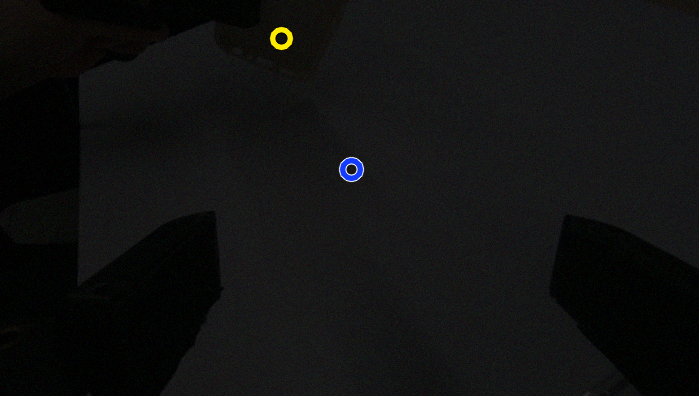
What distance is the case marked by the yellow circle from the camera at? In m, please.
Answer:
0.265 metres
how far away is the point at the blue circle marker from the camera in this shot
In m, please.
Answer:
0.252 metres
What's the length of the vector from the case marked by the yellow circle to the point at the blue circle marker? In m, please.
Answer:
0.112 metres
